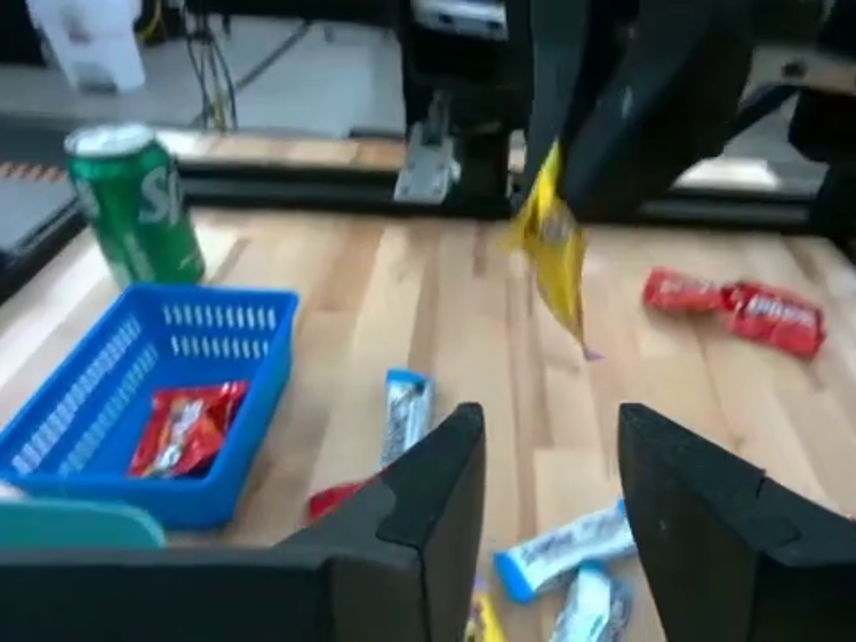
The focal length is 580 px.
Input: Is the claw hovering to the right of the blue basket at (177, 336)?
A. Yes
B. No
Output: A. Yes
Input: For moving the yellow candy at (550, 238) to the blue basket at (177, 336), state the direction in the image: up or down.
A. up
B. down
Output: B. down
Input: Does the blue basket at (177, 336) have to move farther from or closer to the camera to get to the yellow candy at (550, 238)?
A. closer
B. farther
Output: A. closer
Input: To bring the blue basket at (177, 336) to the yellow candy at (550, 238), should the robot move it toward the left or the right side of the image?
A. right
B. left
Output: A. right
